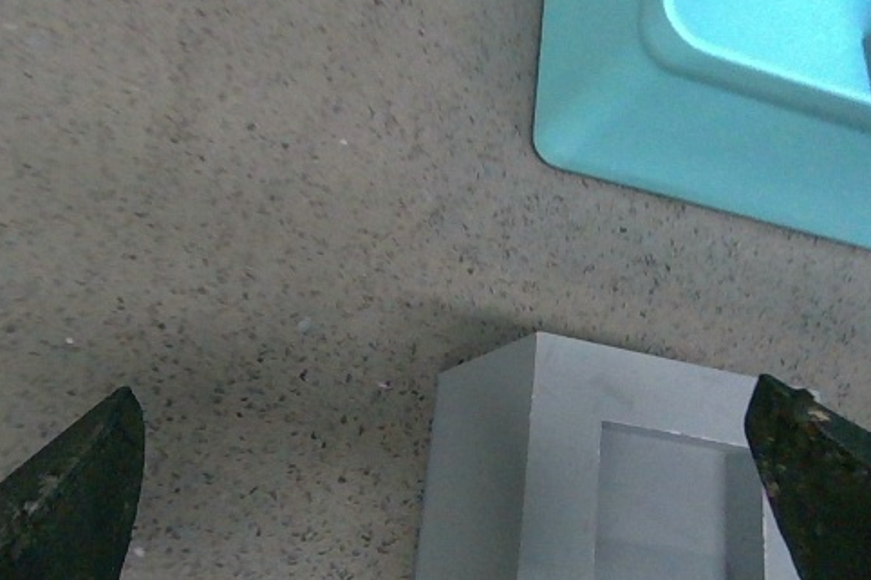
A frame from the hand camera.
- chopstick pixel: No chopstick visible
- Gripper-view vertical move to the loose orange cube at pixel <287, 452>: Not in view
- square-recess cube (x, y): <640, 546>
